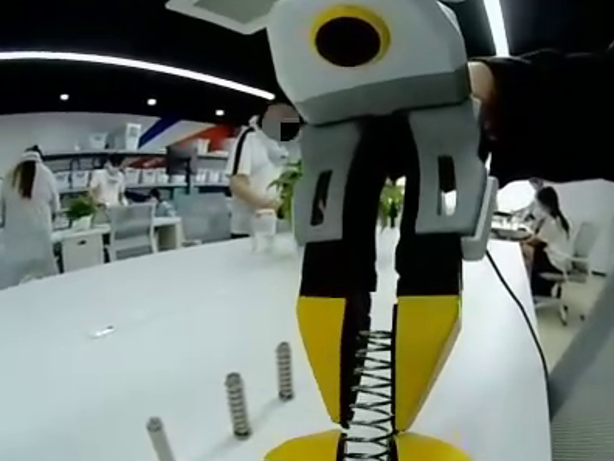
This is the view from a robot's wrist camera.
The camera is separated from the bare pin @ 165,455 by 0.164 m.
The difference in camera distance, point 470,450 minus point 343,388, is 0.086 m.
The bare pin @ 165,455 and point 470,140 sit about 0.246 m from each other.
The camera depth at point 310,244 is 0.131 m.
The depth of point 470,140 is 0.115 m.
From where the picture was taken, point 100,306 is about 0.554 m away.
